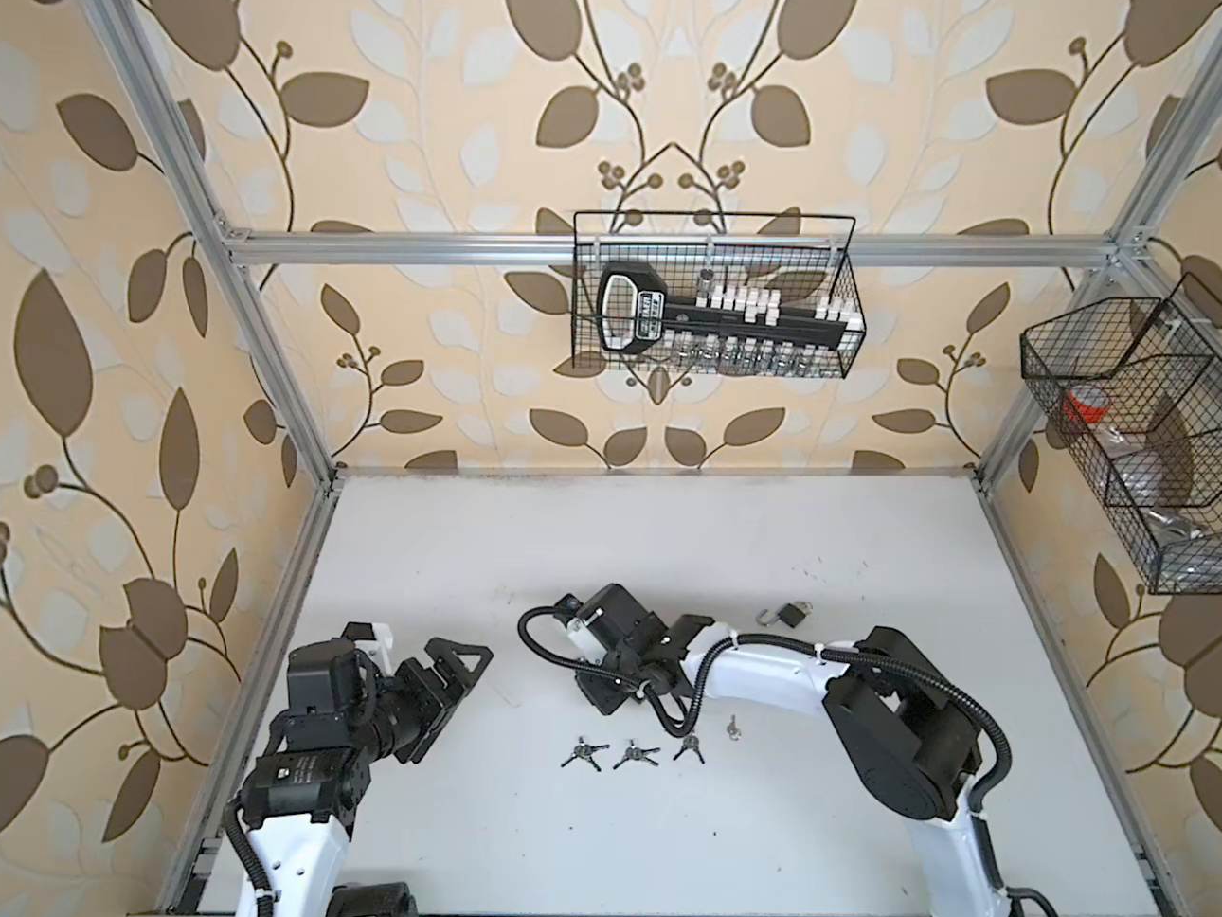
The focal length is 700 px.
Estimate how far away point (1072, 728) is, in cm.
93.2
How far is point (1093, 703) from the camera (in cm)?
100.5
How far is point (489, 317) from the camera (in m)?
1.034
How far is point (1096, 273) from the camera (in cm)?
94.8
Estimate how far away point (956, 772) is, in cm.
54.1
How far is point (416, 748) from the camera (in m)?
0.704
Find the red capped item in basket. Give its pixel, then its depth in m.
(1085, 402), 0.891 m
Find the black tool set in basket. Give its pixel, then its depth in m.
(637, 312), 0.858 m
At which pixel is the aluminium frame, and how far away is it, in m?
(242, 254), 0.937 m
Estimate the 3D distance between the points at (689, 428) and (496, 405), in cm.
32.8
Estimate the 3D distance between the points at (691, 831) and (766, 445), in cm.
66.2
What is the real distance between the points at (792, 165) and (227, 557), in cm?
92.2
